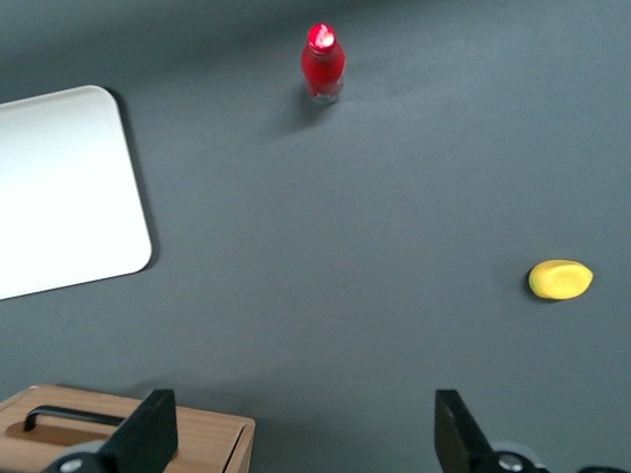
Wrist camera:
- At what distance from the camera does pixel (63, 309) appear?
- The z-distance from the camera to pixel (63, 309) is 66.4 centimetres.
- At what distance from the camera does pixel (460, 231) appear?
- The z-distance from the camera to pixel (460, 231) is 63.8 centimetres.
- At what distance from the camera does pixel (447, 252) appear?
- The z-distance from the camera to pixel (447, 252) is 64.0 centimetres.
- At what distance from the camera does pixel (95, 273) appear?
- The z-distance from the camera to pixel (95, 273) is 65.9 centimetres.
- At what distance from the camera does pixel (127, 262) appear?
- The z-distance from the camera to pixel (127, 262) is 65.6 centimetres.
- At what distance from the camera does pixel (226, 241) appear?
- The z-distance from the camera to pixel (226, 241) is 65.2 centimetres.
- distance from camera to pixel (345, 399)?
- The estimated depth of pixel (345, 399) from the camera is 66.2 centimetres.
